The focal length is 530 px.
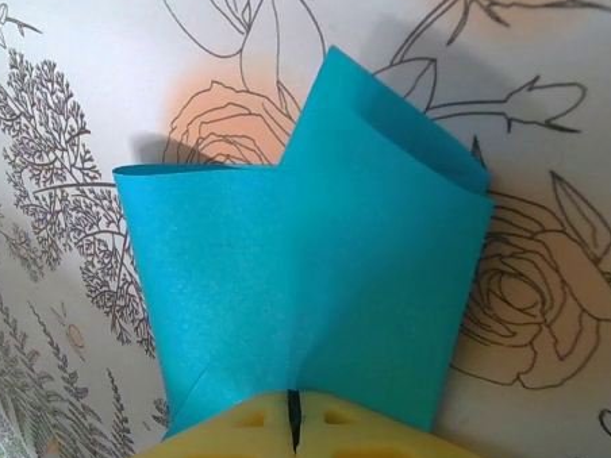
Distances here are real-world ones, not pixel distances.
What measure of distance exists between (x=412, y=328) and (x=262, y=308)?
27mm

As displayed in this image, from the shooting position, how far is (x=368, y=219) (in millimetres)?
71

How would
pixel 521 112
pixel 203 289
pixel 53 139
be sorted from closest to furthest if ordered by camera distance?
pixel 521 112 < pixel 203 289 < pixel 53 139

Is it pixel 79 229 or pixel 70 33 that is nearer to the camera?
pixel 70 33

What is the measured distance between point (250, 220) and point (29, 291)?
0.113 metres

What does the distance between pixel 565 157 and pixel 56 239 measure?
12.5 centimetres

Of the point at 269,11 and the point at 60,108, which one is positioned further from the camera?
the point at 60,108

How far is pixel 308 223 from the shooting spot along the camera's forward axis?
0.077 metres

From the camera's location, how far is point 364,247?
0.239 feet

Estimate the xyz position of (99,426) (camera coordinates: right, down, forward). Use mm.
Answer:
(-64, 61, 163)

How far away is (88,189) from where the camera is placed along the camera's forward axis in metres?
0.118

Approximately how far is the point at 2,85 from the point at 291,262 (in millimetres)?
96

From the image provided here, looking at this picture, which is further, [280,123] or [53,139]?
[53,139]

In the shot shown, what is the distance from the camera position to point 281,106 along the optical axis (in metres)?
0.075

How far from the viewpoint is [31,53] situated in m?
0.114

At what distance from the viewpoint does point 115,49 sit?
3.72 inches

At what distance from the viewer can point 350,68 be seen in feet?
0.214

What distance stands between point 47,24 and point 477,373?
10.4 cm

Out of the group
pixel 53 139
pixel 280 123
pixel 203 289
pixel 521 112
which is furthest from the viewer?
pixel 53 139

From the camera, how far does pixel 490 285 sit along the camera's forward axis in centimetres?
6.5

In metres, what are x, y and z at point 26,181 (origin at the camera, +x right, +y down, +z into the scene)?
(-0.074, -0.013, 0.137)

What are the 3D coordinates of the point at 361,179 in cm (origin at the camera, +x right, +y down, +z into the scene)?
(0.7, -0.7, 6.9)
